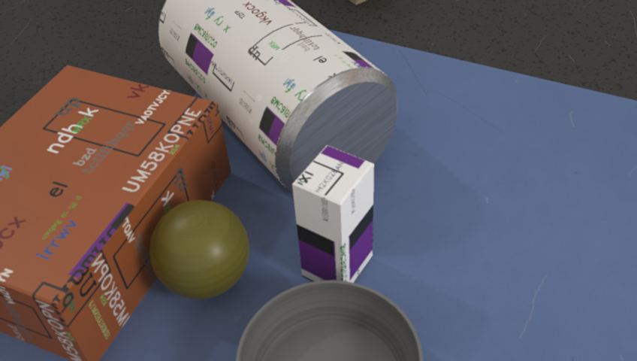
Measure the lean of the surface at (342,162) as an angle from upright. 90°.
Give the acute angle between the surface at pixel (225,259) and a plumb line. 26°.
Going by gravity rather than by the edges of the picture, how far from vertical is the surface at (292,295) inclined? 12°.
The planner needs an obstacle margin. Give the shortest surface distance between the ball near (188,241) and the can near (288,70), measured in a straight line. 2.6cm.
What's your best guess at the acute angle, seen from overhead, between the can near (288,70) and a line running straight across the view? 55°.
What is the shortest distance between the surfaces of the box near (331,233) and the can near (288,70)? 1.9cm.
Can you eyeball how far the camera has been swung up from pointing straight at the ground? 44°.
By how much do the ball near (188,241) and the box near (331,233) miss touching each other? 2.0cm.
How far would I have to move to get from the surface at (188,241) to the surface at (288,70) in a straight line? 8.2cm.
